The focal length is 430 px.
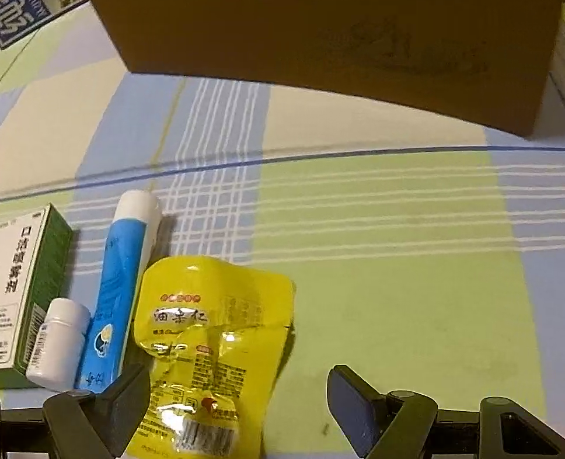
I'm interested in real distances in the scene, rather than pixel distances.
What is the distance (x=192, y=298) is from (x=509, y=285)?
0.530 ft

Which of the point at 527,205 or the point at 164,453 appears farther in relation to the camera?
the point at 527,205

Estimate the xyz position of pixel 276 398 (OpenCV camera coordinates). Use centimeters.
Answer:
(-0.2, 7.8, 19.2)

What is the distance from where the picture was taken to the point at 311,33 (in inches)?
10.42

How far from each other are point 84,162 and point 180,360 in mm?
202

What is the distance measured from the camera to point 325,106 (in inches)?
11.77

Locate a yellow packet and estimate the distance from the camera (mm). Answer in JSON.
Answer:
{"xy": [209, 362], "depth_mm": 192}

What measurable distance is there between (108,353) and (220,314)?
62 millimetres

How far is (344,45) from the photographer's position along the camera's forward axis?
0.861ft

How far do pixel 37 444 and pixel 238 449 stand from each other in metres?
0.113

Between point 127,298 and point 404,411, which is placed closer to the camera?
point 404,411

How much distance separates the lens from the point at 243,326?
204mm

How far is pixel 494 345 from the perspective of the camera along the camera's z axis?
188mm

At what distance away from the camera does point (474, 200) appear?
9.29 inches

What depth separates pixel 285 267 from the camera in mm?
234

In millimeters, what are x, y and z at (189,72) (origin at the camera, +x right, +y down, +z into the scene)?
(-75, -133, 345)

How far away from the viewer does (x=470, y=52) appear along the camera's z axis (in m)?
0.225

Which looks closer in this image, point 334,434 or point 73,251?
point 334,434

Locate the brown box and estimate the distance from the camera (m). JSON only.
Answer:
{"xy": [331, 29], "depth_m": 0.255}
